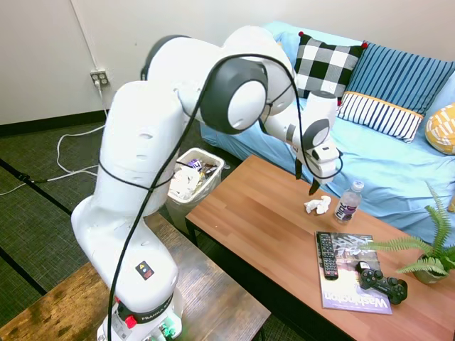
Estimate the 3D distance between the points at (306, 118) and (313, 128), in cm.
3.1
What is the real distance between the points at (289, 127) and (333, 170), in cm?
20.2
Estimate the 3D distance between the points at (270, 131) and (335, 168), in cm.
22.1
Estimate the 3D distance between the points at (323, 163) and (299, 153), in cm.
13.0
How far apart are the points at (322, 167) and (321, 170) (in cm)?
1.0
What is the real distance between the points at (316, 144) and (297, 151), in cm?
19.8
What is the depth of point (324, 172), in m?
0.794
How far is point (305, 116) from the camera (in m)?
0.704
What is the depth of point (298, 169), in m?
0.959
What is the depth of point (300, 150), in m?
0.902
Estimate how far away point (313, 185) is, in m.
0.887
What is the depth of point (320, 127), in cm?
69.5
